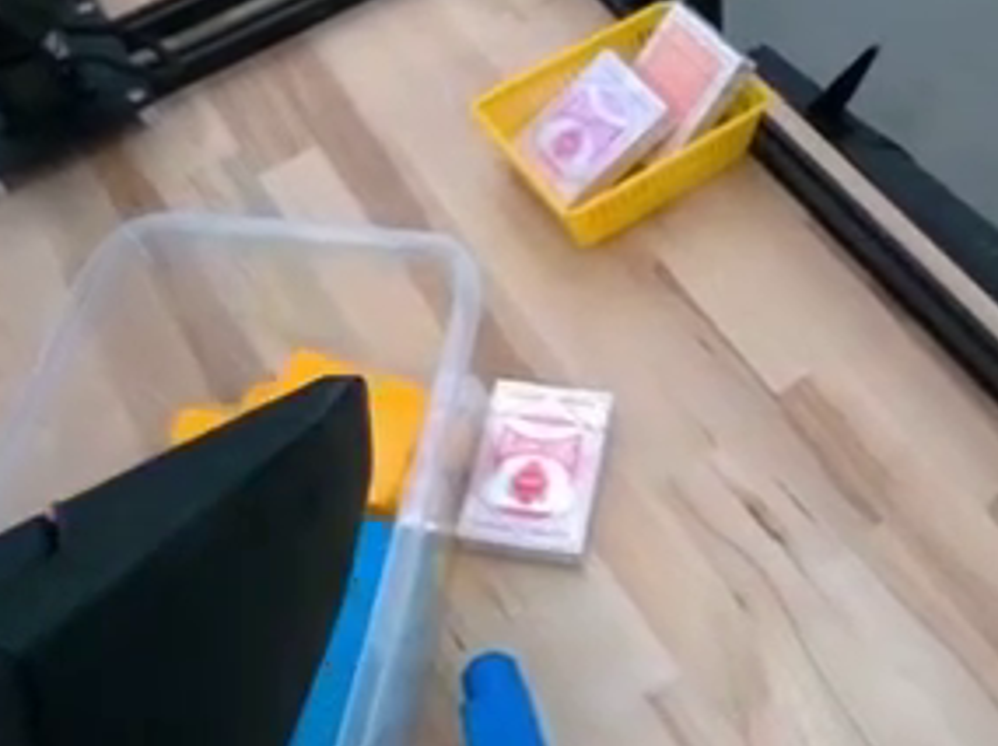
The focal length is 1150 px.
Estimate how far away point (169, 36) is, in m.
0.812
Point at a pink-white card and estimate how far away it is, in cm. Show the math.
Position in the image: (534, 485)
Endpoints: (518, 554), (551, 386)
Apparent size = √((551 - 518)² + (554 - 386)²) = 171 px
Real size ≈ 9.2 cm
Distance = focal length · real size / apparent size = 1150 · 9.2 / 171 = 61.9 cm
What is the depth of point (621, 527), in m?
0.600
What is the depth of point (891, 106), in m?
1.904
